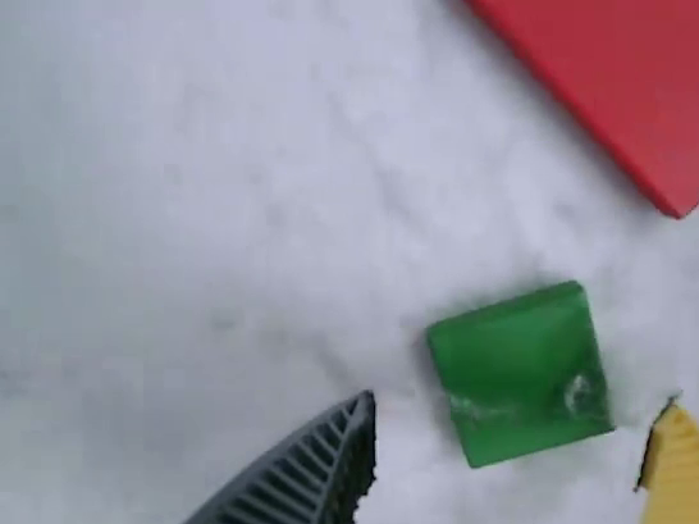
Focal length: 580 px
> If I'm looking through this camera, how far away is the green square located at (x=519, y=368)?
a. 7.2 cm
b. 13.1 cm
b
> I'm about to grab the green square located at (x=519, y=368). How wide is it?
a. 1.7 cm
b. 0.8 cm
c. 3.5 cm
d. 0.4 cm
c
